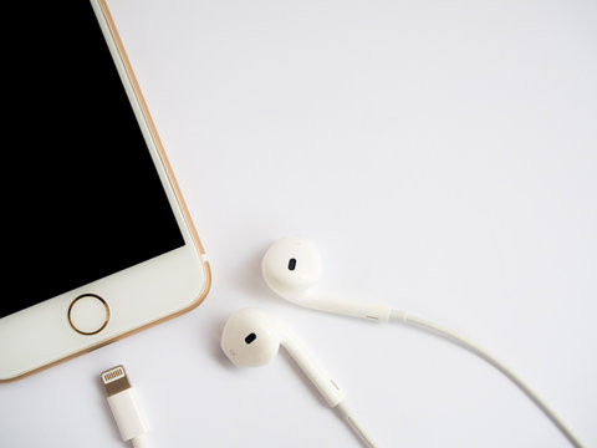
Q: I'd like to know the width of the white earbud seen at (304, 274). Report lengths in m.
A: 0.015m.
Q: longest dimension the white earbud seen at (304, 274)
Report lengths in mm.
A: 36mm.
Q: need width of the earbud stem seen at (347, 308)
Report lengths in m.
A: 0.004m.
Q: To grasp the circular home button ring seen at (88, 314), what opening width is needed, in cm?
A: 1.1cm.
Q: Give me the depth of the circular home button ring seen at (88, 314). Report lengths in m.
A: 0.178m.
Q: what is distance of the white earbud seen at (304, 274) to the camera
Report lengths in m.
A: 0.178m.
